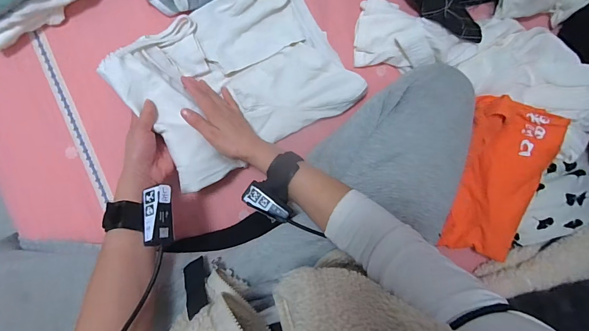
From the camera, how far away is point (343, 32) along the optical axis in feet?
1.899

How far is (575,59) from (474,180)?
0.820ft

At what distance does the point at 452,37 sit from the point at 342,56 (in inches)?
6.90

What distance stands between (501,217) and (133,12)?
2.199ft

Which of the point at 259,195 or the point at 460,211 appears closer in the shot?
the point at 259,195

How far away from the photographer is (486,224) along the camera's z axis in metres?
0.578

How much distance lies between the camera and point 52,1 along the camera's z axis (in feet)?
1.506

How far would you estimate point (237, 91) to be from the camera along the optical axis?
1.797 ft

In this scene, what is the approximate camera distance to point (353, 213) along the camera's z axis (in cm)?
40.5

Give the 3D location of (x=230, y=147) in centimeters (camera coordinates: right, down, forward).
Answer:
(-8.8, -2.4, 46.1)

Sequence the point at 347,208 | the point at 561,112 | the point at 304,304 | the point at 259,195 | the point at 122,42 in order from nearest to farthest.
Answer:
the point at 304,304 → the point at 347,208 → the point at 259,195 → the point at 122,42 → the point at 561,112

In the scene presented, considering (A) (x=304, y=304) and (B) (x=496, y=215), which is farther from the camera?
(B) (x=496, y=215)

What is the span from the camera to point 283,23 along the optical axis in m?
0.556

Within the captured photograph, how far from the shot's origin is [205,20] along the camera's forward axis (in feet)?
1.737

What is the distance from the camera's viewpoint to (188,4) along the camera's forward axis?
517mm

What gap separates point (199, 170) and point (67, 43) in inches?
11.55

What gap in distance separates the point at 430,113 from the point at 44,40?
57.7 centimetres

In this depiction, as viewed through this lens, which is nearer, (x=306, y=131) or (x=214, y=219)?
(x=214, y=219)

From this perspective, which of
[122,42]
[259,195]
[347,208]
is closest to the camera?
[347,208]

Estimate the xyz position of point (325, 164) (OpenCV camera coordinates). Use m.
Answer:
(0.046, -0.002, 0.517)

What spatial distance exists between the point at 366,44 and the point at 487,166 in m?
0.279

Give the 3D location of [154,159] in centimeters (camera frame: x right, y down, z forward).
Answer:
(-19.2, -0.9, 45.7)

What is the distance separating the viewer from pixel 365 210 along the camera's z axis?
405mm
